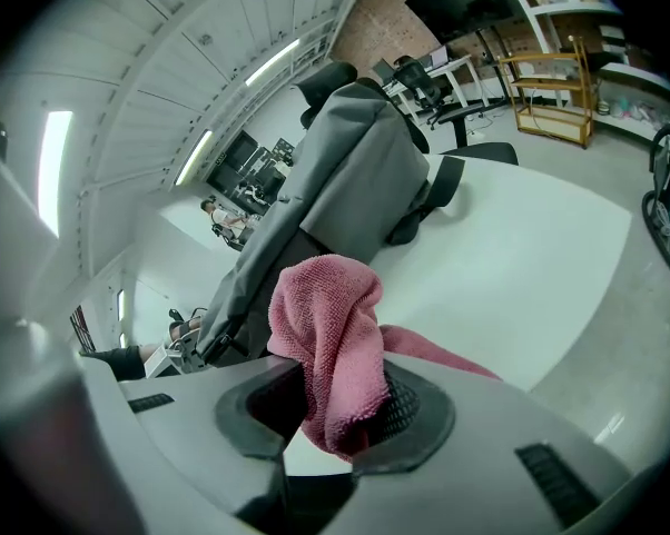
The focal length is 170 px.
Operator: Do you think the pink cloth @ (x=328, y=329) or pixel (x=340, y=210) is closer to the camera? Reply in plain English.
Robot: It's the pink cloth @ (x=328, y=329).
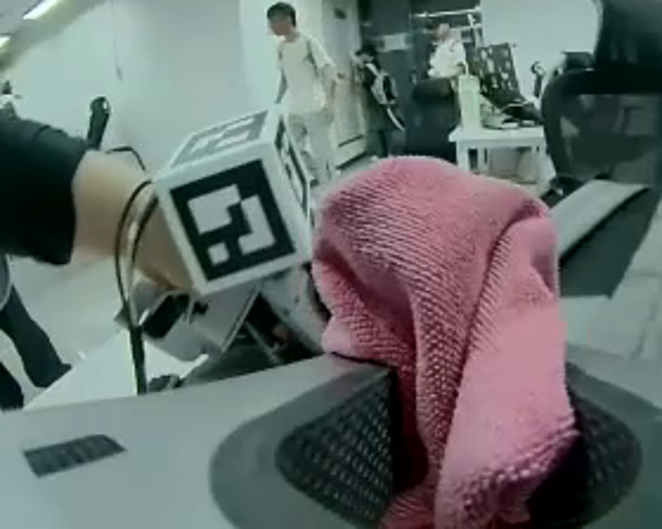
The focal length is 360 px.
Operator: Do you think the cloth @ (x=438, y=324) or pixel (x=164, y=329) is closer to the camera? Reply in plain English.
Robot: It's the cloth @ (x=438, y=324).
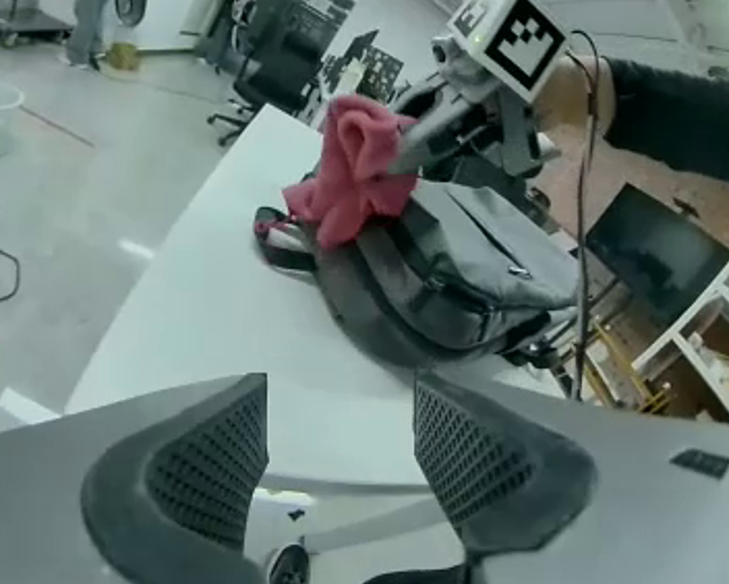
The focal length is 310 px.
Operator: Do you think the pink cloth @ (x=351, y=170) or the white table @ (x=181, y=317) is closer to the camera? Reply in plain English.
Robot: It's the white table.
